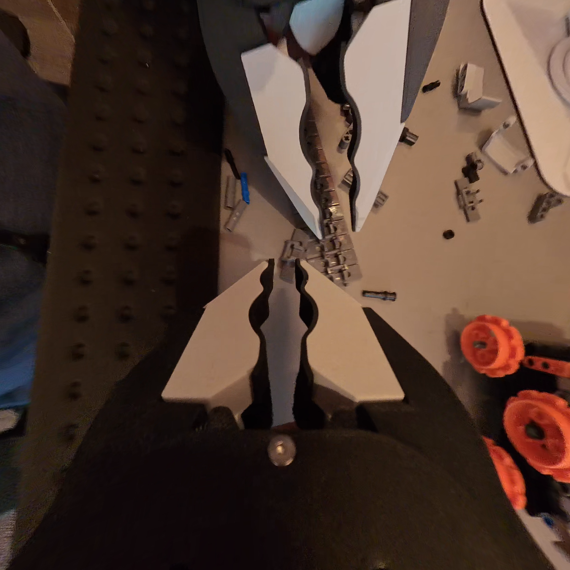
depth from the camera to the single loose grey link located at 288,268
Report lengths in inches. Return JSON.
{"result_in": 7.0}
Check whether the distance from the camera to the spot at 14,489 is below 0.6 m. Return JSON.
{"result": true}
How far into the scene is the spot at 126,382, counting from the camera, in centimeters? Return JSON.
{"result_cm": 6.6}
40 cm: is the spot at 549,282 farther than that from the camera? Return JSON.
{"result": false}
